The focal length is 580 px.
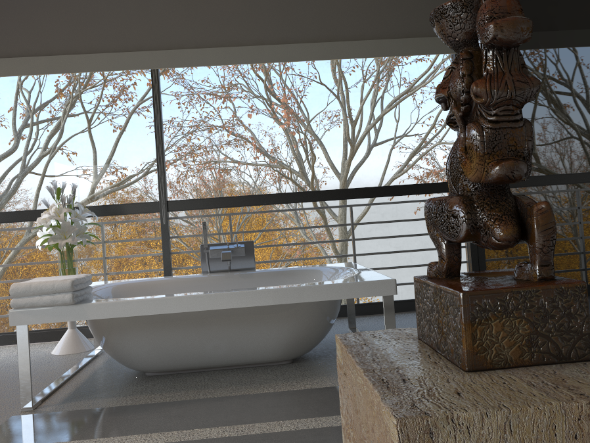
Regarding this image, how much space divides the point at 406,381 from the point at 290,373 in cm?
283

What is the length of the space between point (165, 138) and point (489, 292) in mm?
6398

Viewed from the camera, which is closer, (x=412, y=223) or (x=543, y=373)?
(x=543, y=373)

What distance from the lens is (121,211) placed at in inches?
190

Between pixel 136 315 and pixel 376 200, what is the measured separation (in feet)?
13.6

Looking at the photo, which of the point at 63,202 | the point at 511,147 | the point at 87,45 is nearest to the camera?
the point at 511,147

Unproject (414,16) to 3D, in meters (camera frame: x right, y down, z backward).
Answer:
(1.03, -1.77, -4.96)

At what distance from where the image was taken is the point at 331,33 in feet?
16.1

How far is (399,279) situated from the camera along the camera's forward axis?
672 cm

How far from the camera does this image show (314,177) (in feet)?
57.9

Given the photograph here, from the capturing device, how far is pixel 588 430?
0.43 m

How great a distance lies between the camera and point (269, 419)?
99.5 inches

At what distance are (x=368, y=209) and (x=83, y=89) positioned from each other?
974cm

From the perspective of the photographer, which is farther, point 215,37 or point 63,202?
point 215,37

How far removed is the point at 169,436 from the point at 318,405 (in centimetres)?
67

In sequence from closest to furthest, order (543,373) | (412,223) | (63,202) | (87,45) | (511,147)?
1. (543,373)
2. (511,147)
3. (63,202)
4. (87,45)
5. (412,223)

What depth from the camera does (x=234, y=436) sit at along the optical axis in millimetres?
2362

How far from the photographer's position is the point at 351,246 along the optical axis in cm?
668

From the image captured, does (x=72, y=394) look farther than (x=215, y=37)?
No

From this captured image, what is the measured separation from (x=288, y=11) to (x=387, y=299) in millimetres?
2915

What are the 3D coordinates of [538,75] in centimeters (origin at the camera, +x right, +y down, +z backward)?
(157, -94, -372)

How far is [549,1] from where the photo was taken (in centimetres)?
351

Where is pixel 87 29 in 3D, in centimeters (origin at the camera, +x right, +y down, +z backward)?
(-172, -159, -478)
